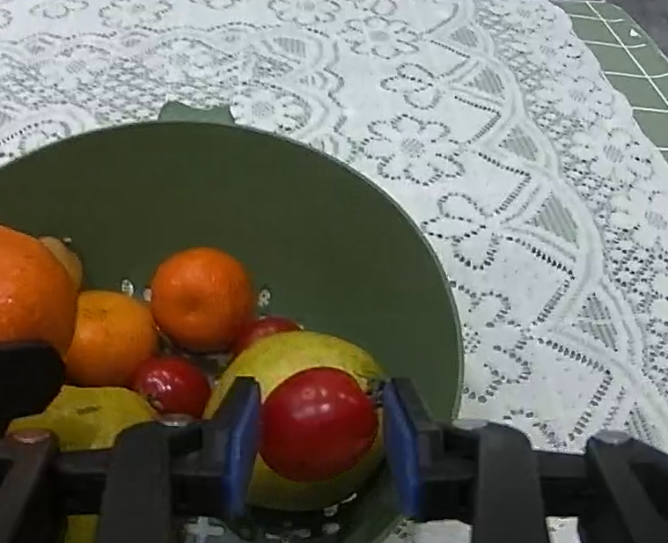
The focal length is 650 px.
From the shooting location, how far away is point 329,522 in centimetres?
23.4

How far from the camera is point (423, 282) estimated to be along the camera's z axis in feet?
0.74

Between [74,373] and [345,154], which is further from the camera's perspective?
[345,154]

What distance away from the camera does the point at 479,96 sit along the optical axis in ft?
1.45

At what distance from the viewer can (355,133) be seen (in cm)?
40.2

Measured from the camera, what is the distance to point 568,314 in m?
0.32

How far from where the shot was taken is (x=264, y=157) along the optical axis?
0.26 metres

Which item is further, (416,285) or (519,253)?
(519,253)

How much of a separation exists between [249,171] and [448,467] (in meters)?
0.19

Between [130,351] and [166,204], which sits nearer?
[130,351]

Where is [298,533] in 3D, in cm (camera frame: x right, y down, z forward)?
(-1.3, 9.8, 23.4)

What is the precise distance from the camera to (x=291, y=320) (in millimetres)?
273

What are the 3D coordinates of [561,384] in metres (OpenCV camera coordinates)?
(0.104, 0.052, 0.288)

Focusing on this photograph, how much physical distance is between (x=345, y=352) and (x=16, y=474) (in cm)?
14.9

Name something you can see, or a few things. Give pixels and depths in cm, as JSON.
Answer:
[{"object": "dull green bowl", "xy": [299, 208], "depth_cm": 26.7}, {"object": "glossy red tomato", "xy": [319, 424], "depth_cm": 13.8}]

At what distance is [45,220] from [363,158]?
19.4 centimetres

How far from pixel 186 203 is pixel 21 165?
0.07m

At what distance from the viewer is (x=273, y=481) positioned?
0.668 ft
